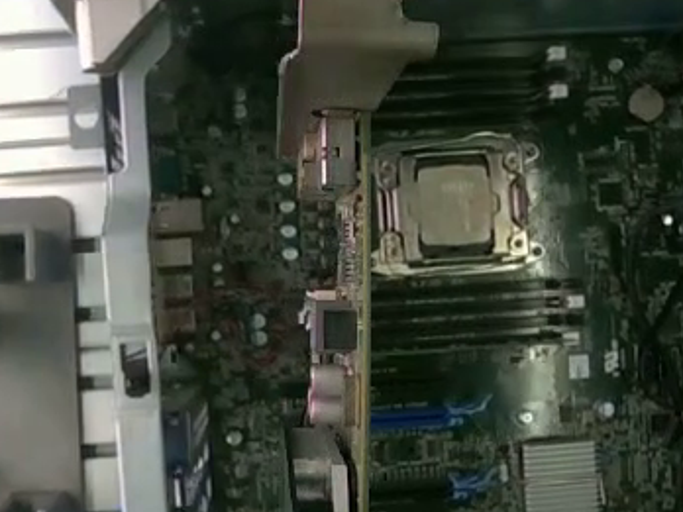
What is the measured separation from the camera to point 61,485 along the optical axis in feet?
1.40

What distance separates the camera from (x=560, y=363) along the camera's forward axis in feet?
1.45

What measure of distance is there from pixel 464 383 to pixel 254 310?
12.5cm

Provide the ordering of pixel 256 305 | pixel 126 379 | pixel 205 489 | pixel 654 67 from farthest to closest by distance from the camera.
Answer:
pixel 654 67
pixel 256 305
pixel 205 489
pixel 126 379

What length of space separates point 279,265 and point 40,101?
17.0 cm

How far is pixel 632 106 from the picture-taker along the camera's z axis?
0.45m

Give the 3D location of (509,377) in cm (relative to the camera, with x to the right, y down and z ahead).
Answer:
(9.5, 6.9, 43.9)

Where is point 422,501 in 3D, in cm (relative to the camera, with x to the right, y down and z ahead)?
(4.6, 13.9, 42.9)

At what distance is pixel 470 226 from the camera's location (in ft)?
1.43

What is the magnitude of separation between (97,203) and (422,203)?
0.611 feet

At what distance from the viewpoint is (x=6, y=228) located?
398mm

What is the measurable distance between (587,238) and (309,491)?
343 mm

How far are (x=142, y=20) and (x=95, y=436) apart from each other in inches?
9.97

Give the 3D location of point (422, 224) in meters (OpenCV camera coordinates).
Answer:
(0.044, -0.017, 0.433)

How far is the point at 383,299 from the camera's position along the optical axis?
1.424 feet

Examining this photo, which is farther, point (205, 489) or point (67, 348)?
point (67, 348)

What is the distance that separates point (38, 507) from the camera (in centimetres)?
40.6

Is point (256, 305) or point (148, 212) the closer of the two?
point (148, 212)

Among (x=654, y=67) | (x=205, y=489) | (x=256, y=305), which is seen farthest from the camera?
(x=654, y=67)

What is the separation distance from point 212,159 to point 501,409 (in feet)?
0.70

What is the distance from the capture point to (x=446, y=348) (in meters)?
0.43

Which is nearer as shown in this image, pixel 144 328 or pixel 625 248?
pixel 144 328

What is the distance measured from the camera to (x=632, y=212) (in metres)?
0.45
